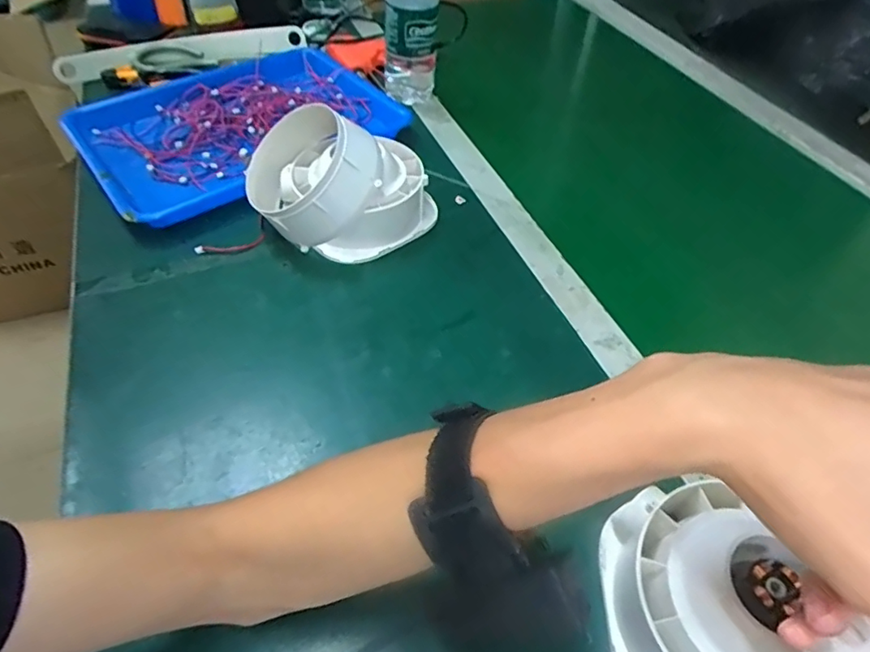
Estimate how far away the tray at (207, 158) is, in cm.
65.7
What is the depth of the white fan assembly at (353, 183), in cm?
52.3
